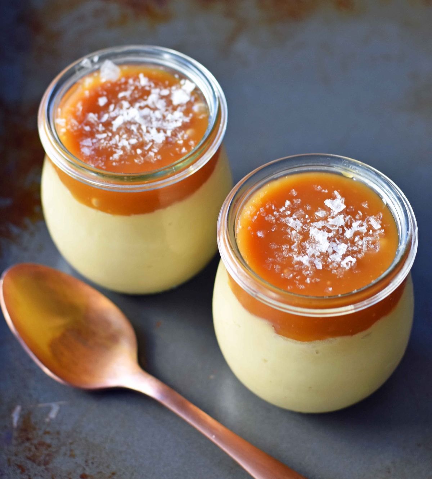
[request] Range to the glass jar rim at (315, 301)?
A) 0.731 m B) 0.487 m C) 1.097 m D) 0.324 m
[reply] D
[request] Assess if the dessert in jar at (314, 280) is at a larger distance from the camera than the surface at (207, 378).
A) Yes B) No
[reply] B
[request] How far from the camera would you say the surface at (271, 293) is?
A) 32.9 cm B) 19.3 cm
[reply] A
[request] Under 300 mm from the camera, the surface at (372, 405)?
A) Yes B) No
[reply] B
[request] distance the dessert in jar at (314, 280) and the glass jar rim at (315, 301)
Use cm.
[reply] 1.2 cm
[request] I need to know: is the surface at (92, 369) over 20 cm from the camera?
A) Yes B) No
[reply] A
